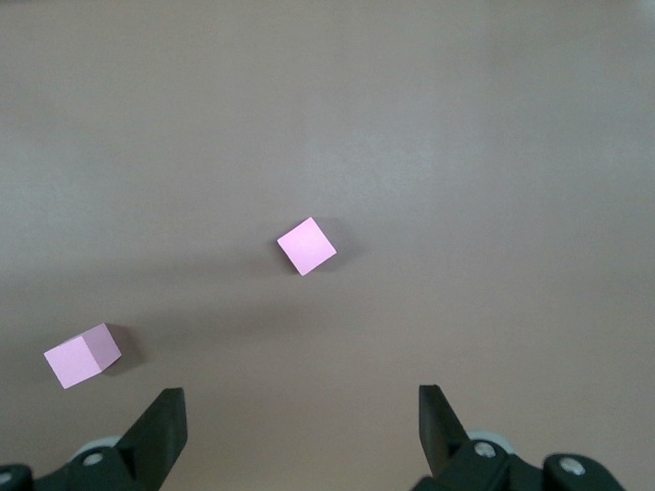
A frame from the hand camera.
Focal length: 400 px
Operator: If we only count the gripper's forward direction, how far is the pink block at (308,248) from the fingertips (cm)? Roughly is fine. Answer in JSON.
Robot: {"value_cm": 40}
